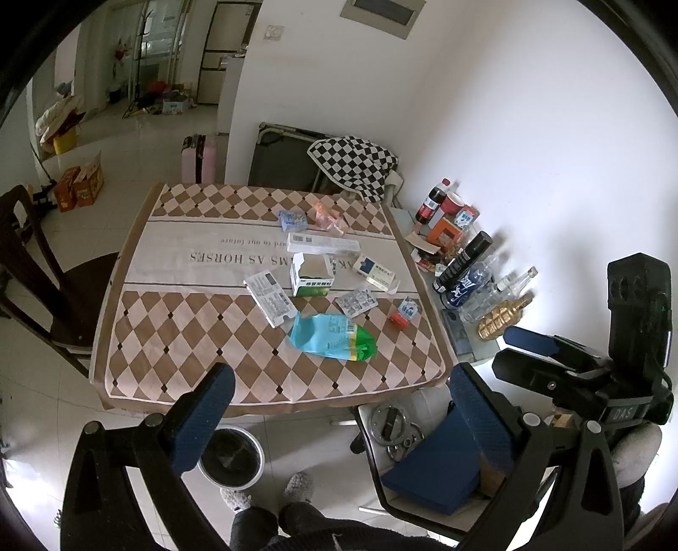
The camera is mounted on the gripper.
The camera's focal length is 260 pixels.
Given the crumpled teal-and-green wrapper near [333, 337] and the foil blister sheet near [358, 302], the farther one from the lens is the foil blister sheet.
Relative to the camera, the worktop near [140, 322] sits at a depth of 17.0 in.
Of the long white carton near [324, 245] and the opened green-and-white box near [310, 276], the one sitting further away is the long white carton.
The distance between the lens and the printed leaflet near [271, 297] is 22.7 in.
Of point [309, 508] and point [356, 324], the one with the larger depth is point [309, 508].
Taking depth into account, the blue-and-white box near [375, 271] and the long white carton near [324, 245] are 6.4 in apart.
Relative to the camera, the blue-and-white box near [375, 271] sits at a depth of 28.7 in.
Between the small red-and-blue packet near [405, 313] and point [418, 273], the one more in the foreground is the small red-and-blue packet near [405, 313].
